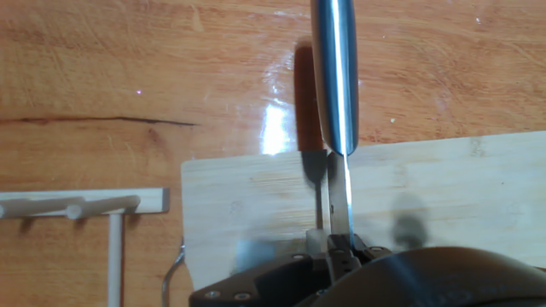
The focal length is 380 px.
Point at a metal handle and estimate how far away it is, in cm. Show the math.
Pixel: (333, 58)
Endpoints: (316, 78), (357, 76)
Apparent span = √((357 - 316)² + (78 - 76)²) = 41 px
True span ≈ 1.9 cm
Depth = focal length · true span / apparent span = 380 · 1.9 / 41 = 17.6 cm
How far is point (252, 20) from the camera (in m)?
0.337
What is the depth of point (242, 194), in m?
0.307
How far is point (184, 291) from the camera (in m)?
0.318
